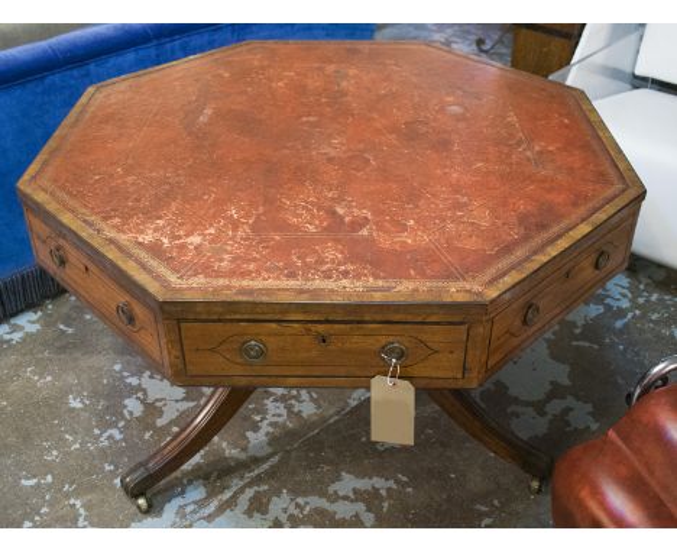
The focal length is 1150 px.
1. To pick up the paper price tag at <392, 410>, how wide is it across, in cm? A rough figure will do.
roughly 7 cm
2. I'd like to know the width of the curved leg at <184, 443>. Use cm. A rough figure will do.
roughly 5 cm
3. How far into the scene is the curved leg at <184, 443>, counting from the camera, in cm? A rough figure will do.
roughly 230 cm
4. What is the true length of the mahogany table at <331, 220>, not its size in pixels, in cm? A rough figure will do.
roughly 107 cm
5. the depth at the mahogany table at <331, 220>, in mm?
roughly 1989 mm
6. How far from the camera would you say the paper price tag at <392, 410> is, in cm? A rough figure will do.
roughly 190 cm
